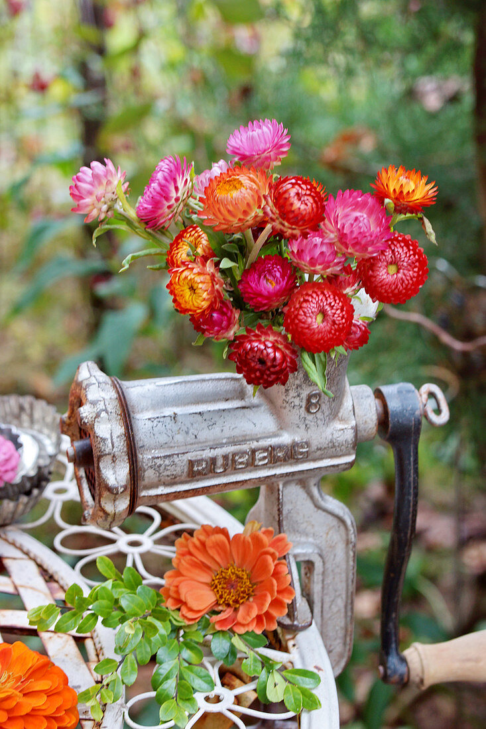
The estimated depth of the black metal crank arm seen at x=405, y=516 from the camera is 521 millimeters.
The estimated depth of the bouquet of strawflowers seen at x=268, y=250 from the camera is 455 millimeters.
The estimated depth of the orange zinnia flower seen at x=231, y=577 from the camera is 483 millimeters.
